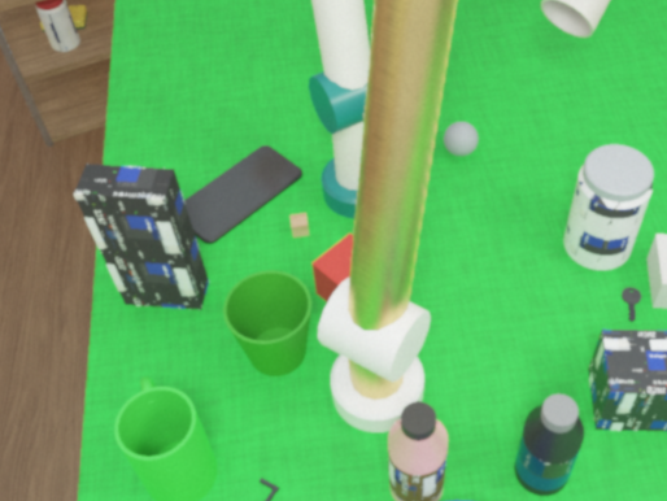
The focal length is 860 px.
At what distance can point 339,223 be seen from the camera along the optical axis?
102.2 cm

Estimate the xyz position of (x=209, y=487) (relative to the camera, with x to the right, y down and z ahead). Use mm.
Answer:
(-117, 225, 829)

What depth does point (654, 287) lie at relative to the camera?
3.015 ft

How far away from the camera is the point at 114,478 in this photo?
848mm

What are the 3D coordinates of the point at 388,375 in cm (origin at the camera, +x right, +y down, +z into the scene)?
(4.9, 11.0, 75.4)

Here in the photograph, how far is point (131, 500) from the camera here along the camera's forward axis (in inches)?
32.81

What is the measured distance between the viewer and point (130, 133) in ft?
3.729

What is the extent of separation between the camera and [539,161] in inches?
41.84

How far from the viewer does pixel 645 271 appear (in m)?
0.951

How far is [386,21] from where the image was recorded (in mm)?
558

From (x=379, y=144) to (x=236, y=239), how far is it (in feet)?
1.405

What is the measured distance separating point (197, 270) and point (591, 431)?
17.38 inches

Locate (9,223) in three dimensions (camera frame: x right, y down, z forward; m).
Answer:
(-0.756, -0.062, 2.085)

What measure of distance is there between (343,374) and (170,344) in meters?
0.200

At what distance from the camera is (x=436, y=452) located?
725mm
